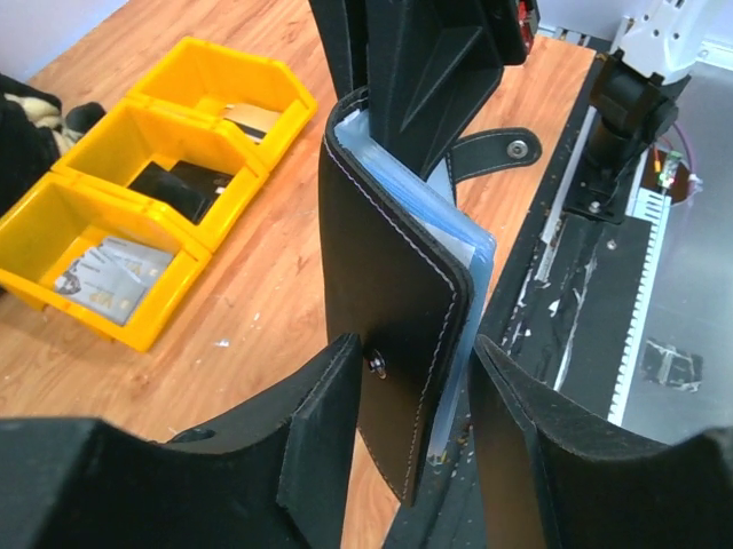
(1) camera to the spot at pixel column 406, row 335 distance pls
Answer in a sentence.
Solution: In this image, the depth of the spot at pixel column 406, row 335 is roughly 12.3 cm.
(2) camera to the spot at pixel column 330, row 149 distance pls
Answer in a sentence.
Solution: In this image, the depth of the spot at pixel column 330, row 149 is roughly 13.9 cm.
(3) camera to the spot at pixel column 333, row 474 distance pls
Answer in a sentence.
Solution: In this image, the depth of the spot at pixel column 333, row 474 is roughly 11.2 cm.
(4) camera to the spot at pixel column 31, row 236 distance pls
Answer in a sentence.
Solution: In this image, the depth of the spot at pixel column 31, row 236 is roughly 52.7 cm.
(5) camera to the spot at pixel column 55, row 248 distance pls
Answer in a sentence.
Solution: In this image, the depth of the spot at pixel column 55, row 248 is roughly 55.7 cm.
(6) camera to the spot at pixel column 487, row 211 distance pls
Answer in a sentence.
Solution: In this image, the depth of the spot at pixel column 487, row 211 is roughly 57.2 cm.
